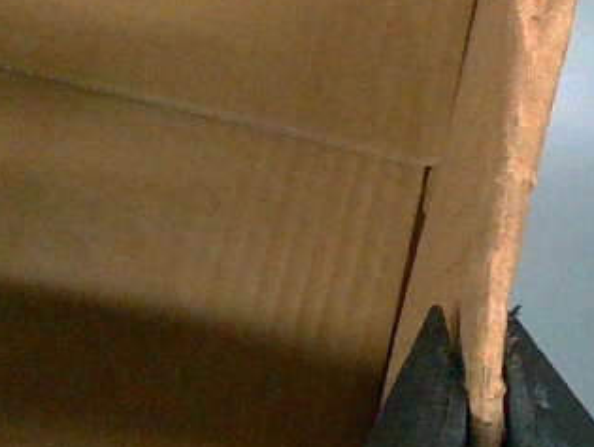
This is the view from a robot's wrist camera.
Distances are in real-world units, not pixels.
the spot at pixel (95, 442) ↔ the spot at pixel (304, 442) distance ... 6.6 cm
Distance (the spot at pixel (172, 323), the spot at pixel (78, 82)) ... 9.9 cm
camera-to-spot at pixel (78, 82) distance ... 29.1 cm
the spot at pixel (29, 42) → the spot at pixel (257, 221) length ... 11.3 cm
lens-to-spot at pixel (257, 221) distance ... 27.1 cm
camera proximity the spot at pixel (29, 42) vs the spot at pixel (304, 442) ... the spot at pixel (304, 442)
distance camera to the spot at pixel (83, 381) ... 26.2 cm
